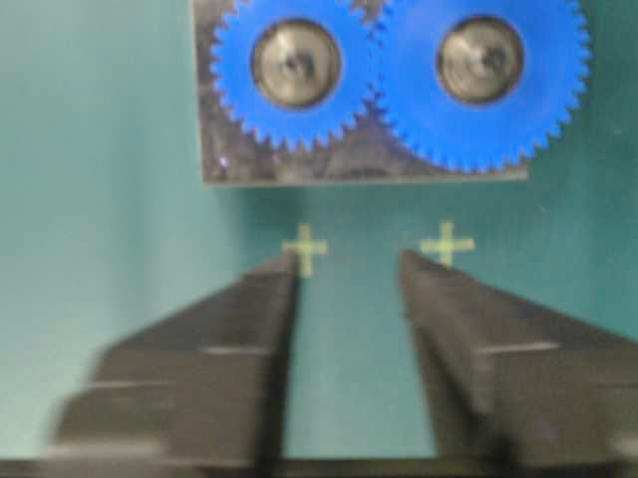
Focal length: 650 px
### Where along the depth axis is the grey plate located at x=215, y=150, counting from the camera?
29.0 centimeters

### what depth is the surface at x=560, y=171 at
32.1 centimeters

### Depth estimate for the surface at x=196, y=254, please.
32.4 centimeters

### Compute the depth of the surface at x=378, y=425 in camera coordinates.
34.6 centimeters

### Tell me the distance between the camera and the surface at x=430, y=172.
29.6 centimeters

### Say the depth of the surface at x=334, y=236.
32.4 centimeters

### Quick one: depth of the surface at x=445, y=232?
32.6 centimeters

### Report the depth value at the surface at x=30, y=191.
31.7 centimeters

